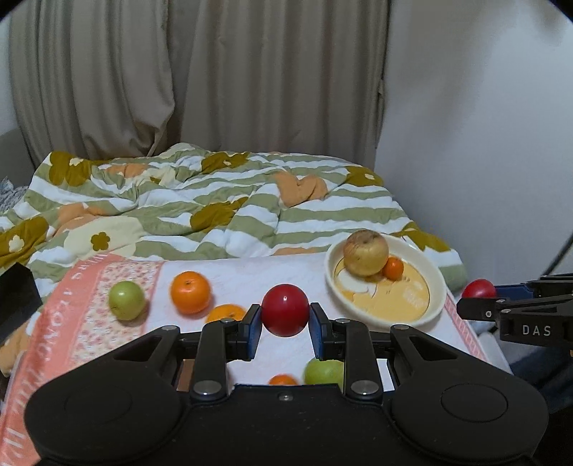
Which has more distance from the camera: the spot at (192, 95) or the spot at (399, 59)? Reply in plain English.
The spot at (192, 95) is the more distant one.
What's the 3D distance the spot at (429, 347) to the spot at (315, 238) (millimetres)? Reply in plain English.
Looks like 684 millimeters.
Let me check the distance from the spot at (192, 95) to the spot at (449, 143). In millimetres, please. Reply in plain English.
They're about 1194 millimeters apart.
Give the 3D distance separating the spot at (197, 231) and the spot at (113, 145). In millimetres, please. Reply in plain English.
Roughly 877 millimeters.
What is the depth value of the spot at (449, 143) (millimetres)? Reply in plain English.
Close to 818 millimeters.
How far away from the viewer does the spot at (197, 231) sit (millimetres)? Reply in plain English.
Roughly 780 millimeters from the viewpoint.
